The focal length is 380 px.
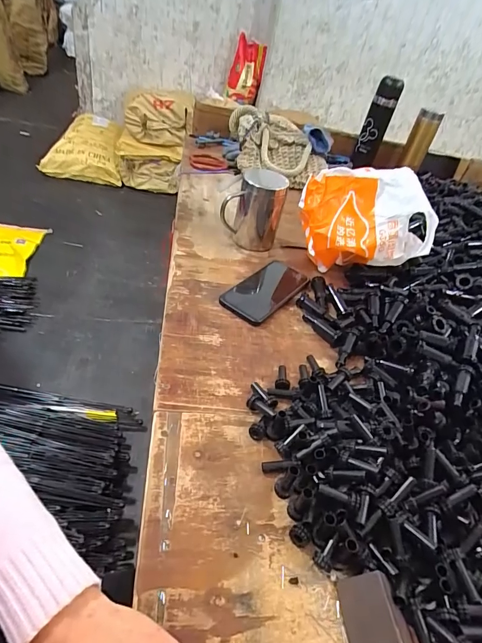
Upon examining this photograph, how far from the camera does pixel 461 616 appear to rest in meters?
0.308

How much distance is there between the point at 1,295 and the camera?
1.416 meters

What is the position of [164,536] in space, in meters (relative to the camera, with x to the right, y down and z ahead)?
(-0.065, 0.183, 0.327)

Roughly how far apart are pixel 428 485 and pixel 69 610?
1.031 feet

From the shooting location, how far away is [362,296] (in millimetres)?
606

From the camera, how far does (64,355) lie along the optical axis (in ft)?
4.353

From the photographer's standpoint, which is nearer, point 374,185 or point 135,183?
point 374,185

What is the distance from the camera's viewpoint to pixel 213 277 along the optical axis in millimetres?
604

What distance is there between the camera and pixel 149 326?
1.500 metres

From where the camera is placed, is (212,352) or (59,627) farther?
(212,352)

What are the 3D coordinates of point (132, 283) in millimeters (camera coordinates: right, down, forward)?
(-451, -160, 1606)

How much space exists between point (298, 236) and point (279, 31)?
2.005 metres

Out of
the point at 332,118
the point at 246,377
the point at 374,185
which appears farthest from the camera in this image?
the point at 332,118

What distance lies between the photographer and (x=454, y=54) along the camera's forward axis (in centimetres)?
208.3

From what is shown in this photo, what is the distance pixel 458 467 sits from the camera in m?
0.380

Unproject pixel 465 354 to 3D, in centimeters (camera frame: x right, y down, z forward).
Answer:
(28.5, 4.2, 48.7)

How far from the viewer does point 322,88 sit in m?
2.272

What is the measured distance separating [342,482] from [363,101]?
259.7cm

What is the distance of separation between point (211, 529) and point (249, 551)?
0.037 metres

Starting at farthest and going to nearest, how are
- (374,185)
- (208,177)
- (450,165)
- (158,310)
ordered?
(158,310)
(450,165)
(208,177)
(374,185)

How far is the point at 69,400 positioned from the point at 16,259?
77.5 centimetres

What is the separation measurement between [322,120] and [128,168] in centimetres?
124.1

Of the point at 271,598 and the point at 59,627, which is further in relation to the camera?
the point at 271,598
